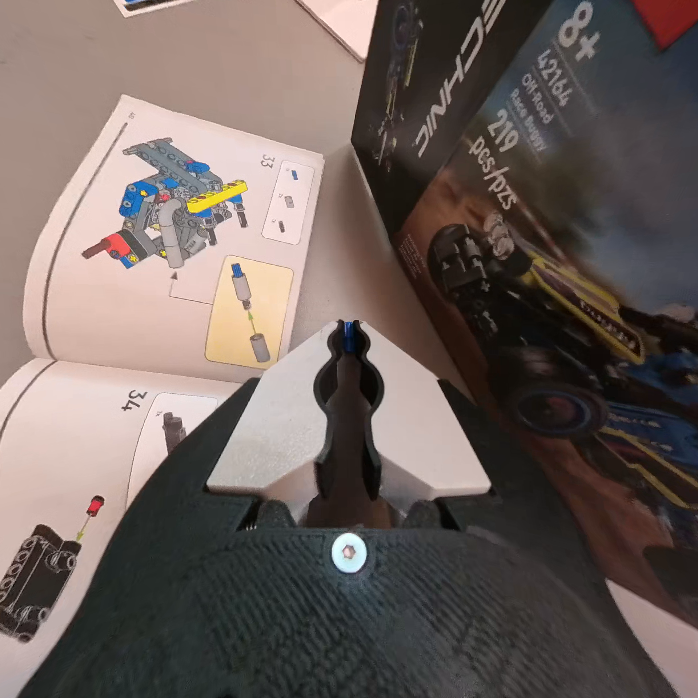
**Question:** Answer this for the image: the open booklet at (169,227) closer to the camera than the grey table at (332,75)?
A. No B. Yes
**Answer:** B

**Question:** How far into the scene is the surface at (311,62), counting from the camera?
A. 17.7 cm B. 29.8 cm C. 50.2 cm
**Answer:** A

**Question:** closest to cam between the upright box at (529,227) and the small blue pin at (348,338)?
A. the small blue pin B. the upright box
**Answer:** B

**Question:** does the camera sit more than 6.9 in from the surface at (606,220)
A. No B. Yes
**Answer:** A

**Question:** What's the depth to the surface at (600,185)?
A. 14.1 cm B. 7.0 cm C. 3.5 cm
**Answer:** B

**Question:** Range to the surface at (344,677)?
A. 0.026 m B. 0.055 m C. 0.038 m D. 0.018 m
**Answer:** C

